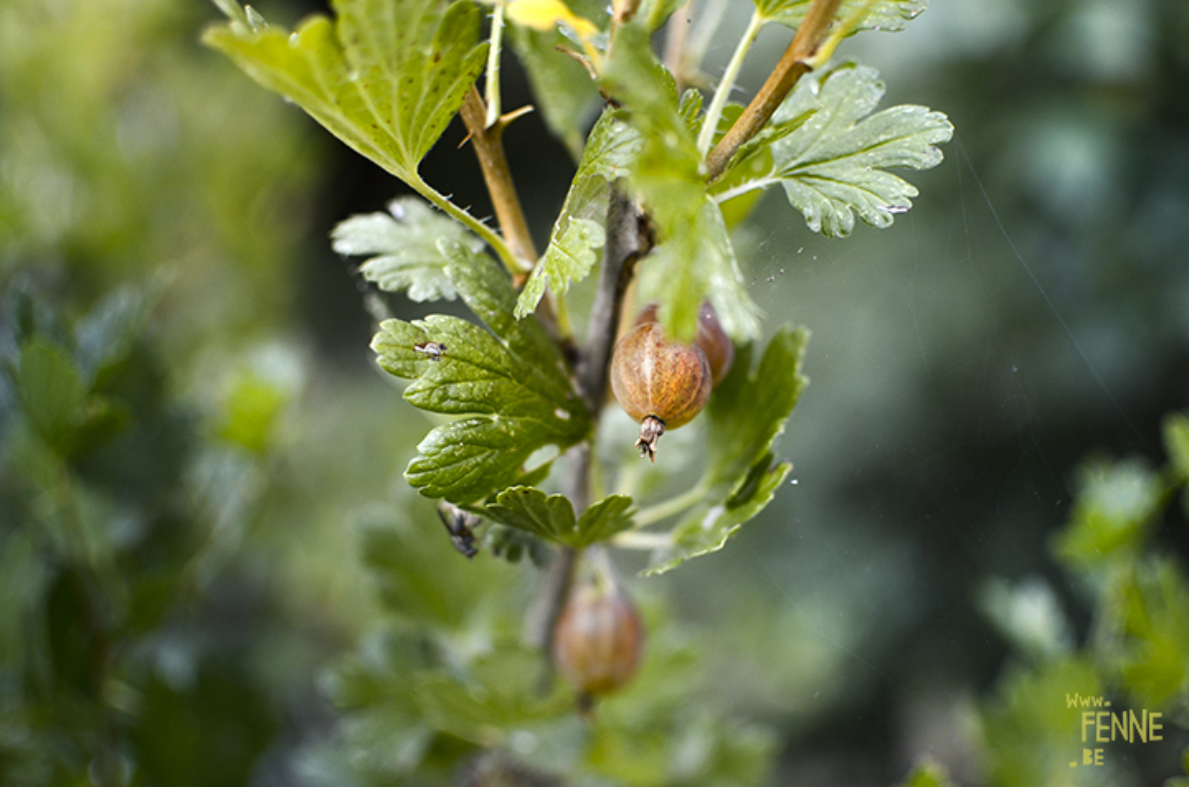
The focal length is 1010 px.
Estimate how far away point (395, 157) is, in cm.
14.9
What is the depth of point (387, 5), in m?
0.131
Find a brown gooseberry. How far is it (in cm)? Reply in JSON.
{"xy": [658, 381], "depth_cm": 15.1}
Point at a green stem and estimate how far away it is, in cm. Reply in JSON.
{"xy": [729, 83], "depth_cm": 15.3}
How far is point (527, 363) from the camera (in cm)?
16.4
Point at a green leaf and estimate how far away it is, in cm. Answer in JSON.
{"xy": [674, 200], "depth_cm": 12.7}
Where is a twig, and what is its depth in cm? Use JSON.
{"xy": [593, 391], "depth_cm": 17.9}
